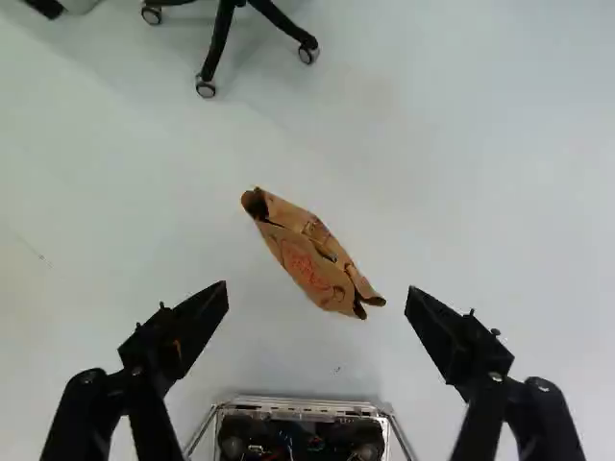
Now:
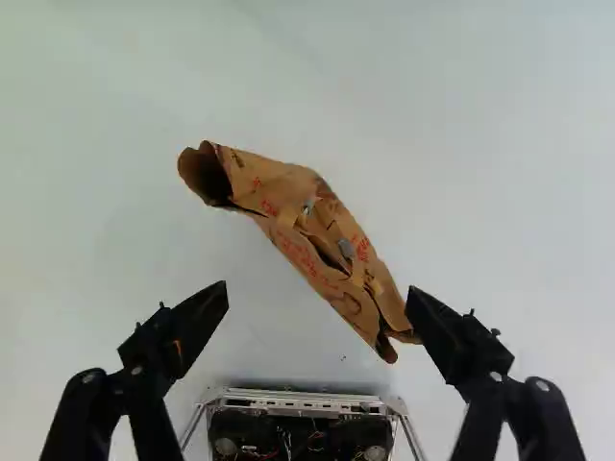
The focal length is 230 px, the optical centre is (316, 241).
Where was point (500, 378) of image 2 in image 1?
on the gripper
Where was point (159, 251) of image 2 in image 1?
[193, 273]
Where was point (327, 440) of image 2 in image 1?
[325, 441]
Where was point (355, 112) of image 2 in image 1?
[340, 177]
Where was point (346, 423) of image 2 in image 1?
[341, 425]
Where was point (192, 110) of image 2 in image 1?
[231, 175]
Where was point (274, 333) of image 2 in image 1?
[279, 345]
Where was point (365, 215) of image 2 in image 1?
[350, 245]
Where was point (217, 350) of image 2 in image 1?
[230, 361]
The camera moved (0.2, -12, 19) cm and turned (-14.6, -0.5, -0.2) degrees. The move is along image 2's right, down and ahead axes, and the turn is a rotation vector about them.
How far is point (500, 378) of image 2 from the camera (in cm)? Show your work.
Same point in image 1: it moves with the camera, so can't triangulate
Estimated depth ≈ 10.5 cm
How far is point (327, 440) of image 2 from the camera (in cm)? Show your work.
Same point in image 1: (325, 441)
Lens distortion: small
With the camera's turn undone = (325, 441) rotated by (14.6, 0.5, 0.2) degrees = (325, 355)
Shift in y = 355 − 440 = -85 px
Pixels from centre = 355 − 241 = 114 px
Depth = (focal length × move down − pixels from centre × move ahead) ÷ shift = (230 × (-12) − 114 × 19) ÷ (-85) = (-2760 − 2166) ÷ (-85) = -4926 ÷ (-85) = 58.0 cm
